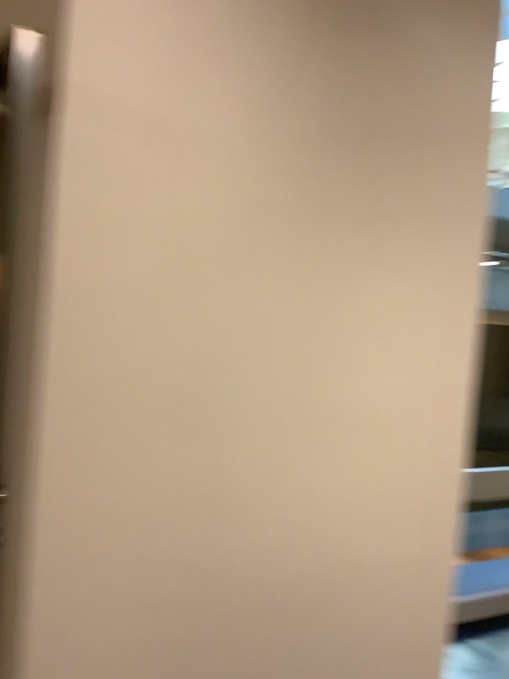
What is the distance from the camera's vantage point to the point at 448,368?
2.11m

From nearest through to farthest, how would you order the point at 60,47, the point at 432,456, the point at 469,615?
the point at 60,47, the point at 432,456, the point at 469,615

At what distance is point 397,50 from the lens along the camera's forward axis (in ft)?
6.33

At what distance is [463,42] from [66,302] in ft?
5.46

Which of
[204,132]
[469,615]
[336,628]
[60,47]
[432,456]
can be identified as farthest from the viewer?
[469,615]

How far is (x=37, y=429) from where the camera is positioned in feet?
4.93

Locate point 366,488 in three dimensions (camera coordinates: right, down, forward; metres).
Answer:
(0.39, 0.53, 1.99)

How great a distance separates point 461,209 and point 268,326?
0.90m

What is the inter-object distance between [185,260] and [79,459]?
629mm

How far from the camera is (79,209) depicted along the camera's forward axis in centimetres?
151

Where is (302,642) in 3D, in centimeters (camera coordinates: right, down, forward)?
(16, 102, 191)

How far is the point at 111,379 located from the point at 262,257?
59 centimetres

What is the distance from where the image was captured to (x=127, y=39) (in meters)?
1.54

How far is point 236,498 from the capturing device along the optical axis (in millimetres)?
1768

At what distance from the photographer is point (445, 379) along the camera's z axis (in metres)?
2.11

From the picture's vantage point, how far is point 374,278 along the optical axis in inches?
76.5

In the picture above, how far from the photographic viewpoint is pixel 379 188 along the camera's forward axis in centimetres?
193

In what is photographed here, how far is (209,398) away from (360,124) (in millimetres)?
1026

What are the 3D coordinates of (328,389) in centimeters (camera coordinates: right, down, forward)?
(24, 17, 189)

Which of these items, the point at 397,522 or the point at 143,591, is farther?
the point at 397,522

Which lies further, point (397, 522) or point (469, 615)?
point (469, 615)

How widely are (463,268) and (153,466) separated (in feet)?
4.37

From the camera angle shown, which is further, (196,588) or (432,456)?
(432,456)
